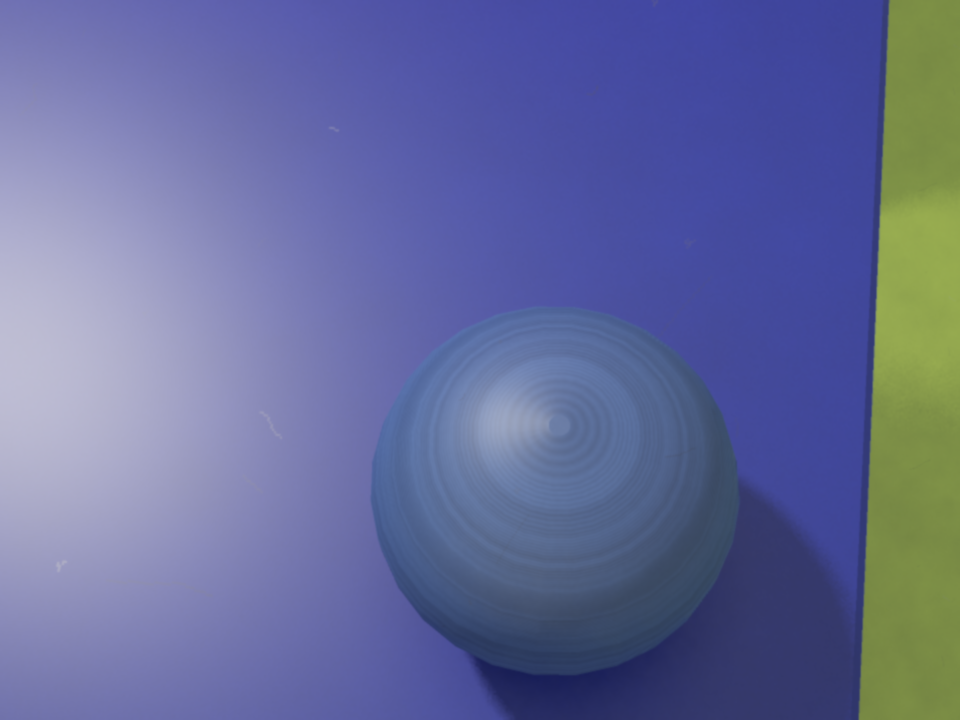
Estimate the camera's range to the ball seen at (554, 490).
The ball seen at (554, 490) appears at a camera distance of 8.4 in.
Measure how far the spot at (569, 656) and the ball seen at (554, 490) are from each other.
The 3D distance between the spot at (569, 656) and the ball seen at (554, 490) comes to 1.3 in.
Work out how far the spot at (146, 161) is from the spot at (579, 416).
As the crow flies, the spot at (146, 161) to the spot at (579, 416) is 5.8 in.
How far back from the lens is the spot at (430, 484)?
The spot at (430, 484) appears at a camera distance of 8.8 in.
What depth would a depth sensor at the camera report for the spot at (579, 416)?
Measured from the camera, the spot at (579, 416) is 8.6 in away.
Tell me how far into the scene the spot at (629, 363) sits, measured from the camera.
The z-distance from the camera to the spot at (629, 363) is 8.9 in.
